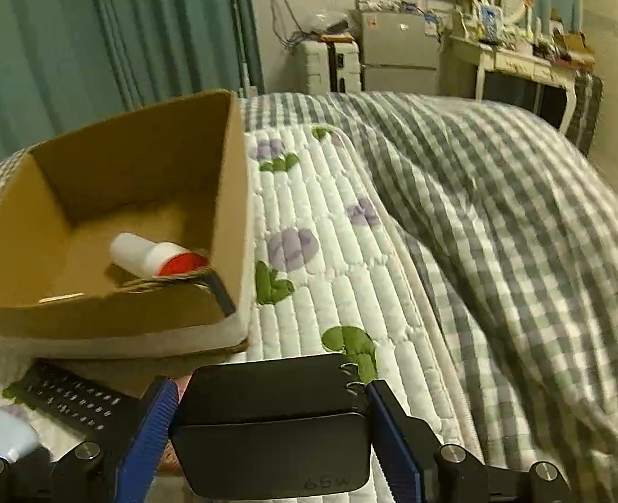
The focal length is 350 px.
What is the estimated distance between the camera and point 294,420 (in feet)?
0.307

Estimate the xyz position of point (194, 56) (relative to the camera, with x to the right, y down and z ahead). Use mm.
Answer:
(-665, -1236, 1831)

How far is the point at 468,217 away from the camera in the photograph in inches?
9.99

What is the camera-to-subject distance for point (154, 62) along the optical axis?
1821 millimetres

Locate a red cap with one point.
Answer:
(182, 264)

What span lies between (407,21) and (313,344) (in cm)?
178.7

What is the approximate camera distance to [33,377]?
211mm

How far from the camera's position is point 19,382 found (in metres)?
0.205

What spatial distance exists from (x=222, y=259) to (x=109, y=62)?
2.294 m

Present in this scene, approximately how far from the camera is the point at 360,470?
98mm

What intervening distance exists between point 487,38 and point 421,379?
201.0 cm

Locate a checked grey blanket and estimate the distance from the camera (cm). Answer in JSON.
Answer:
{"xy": [525, 229], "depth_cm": 22.1}

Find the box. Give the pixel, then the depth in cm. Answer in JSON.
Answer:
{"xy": [103, 319], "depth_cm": 17.4}

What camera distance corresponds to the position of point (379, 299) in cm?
24.1

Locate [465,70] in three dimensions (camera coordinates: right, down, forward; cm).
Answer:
(94.4, -108.5, 170.8)

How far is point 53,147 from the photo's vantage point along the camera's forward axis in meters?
0.265

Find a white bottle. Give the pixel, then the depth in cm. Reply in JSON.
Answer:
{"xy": [142, 254], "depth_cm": 25.6}

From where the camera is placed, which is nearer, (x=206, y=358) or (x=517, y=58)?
(x=206, y=358)

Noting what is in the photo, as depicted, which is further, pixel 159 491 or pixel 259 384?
pixel 159 491

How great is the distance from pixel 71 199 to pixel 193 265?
0.783 feet

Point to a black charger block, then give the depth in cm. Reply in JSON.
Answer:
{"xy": [272, 435], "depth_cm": 9.4}

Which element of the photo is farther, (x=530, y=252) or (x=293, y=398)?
(x=530, y=252)
